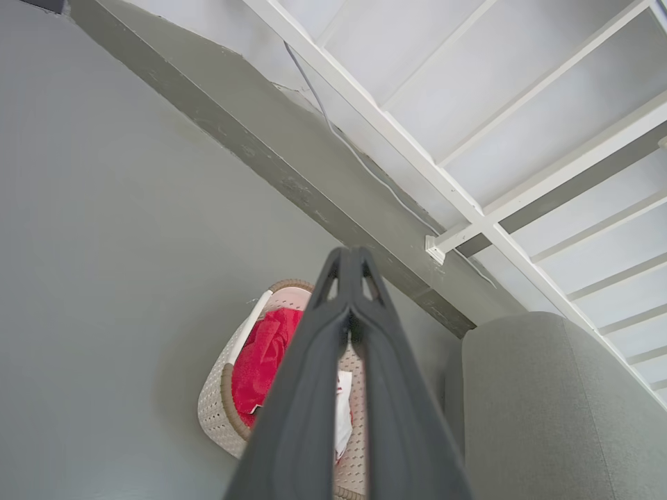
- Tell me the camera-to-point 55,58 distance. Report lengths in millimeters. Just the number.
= 590
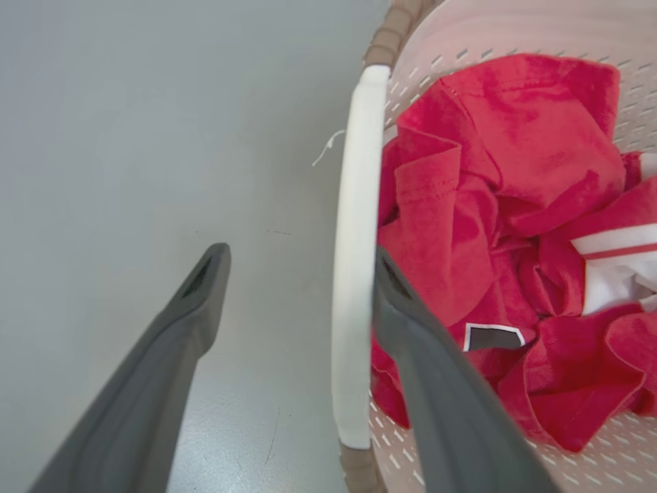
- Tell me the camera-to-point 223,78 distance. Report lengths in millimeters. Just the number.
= 220
